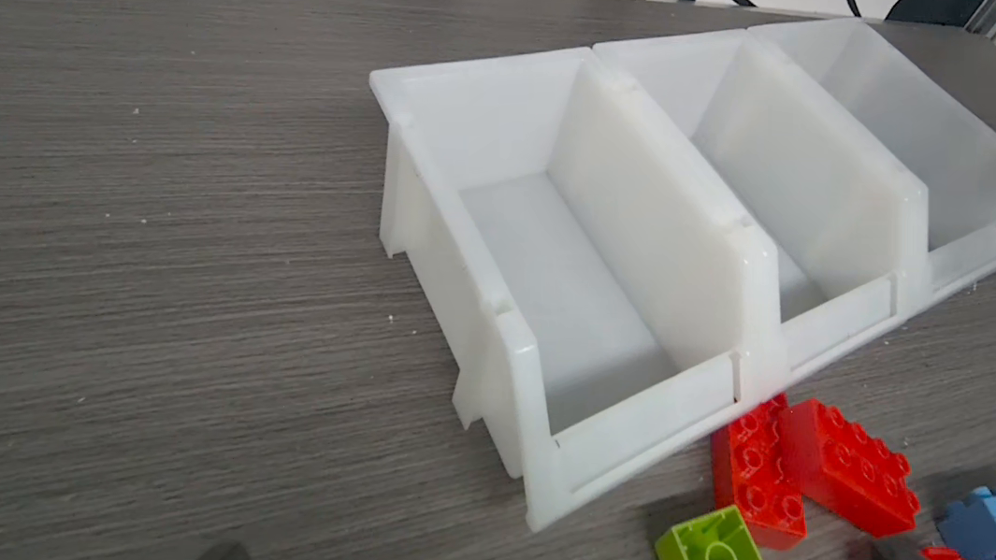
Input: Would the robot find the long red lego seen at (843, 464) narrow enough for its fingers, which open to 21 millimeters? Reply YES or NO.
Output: NO.
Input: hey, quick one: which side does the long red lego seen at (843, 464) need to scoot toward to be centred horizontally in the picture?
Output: left
